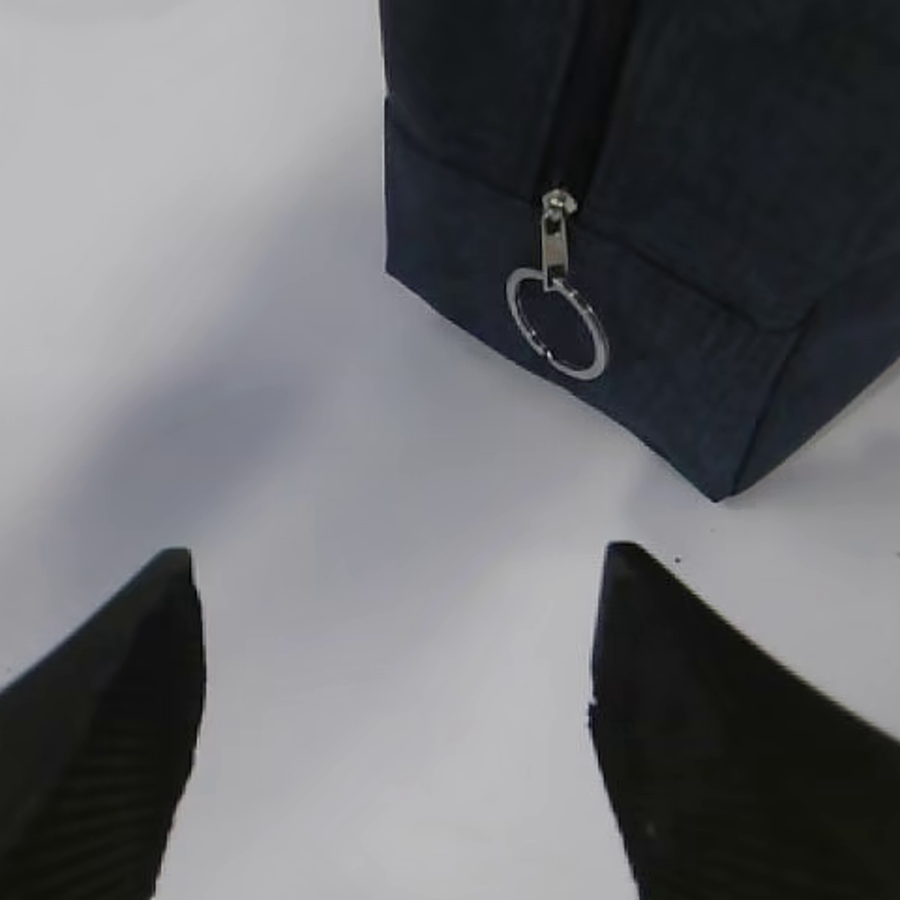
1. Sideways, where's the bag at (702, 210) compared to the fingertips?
That's 2 inches right.
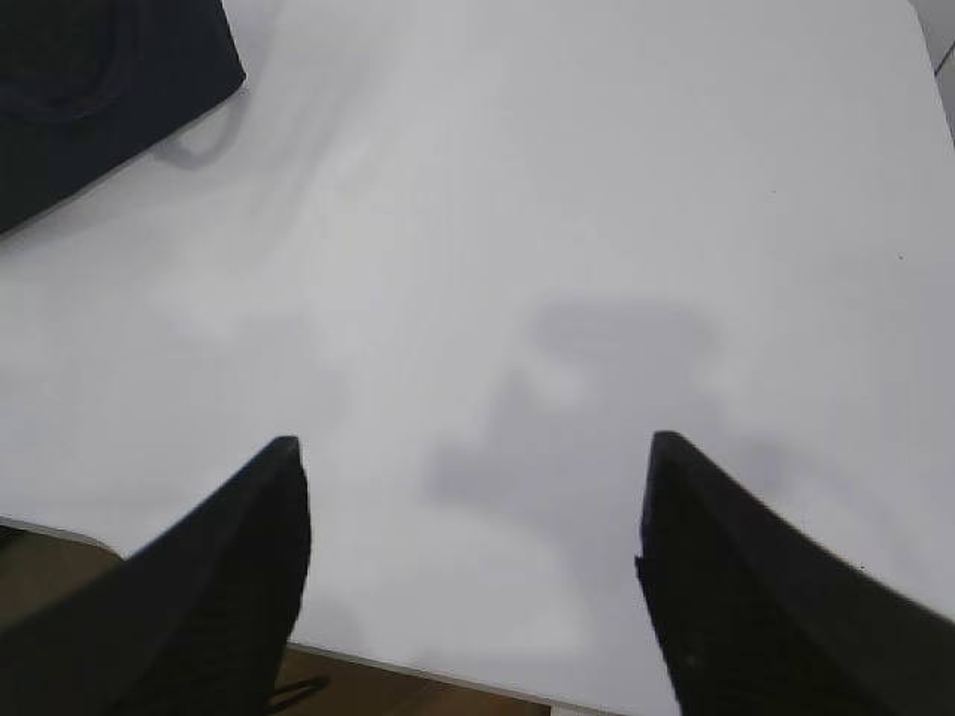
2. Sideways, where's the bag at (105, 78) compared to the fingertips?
That's 7 inches left.
